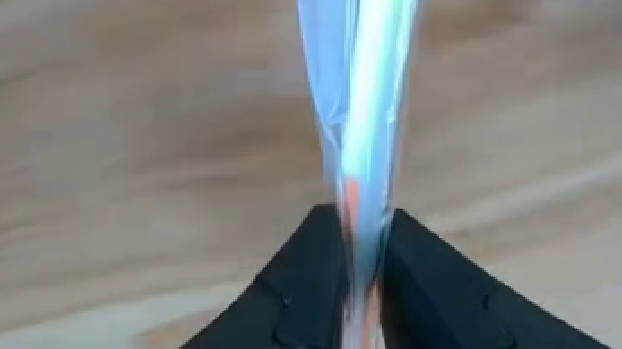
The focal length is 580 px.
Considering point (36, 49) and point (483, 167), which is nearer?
point (36, 49)

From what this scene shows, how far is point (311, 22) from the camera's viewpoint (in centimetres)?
10.0

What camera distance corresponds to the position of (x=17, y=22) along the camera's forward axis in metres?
0.091

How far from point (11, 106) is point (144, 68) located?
0.93 inches

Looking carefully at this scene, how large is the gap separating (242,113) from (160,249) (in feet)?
0.114

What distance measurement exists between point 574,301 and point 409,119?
0.081 m

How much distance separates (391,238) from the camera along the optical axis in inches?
3.47

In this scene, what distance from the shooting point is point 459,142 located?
0.408ft

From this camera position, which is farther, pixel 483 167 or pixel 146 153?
pixel 483 167

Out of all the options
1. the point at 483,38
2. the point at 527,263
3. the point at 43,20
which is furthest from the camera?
the point at 527,263

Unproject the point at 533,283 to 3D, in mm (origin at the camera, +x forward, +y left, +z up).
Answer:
(153, -57, -28)

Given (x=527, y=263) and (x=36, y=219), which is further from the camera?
(x=527, y=263)

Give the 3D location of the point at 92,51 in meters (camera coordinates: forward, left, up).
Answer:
(0.096, 0.037, 0.021)

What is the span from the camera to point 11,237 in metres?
0.111

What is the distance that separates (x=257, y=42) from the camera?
0.334 feet

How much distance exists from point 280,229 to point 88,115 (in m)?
0.046

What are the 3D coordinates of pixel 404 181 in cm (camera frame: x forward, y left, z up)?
(12.6, -2.0, -0.1)

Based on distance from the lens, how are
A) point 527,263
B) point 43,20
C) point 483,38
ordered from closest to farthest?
point 43,20 < point 483,38 < point 527,263

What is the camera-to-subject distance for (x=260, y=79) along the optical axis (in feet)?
0.349

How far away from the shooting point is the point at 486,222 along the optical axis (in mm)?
138

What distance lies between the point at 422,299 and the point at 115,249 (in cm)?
7.1

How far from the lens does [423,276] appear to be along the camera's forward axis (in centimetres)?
7.6
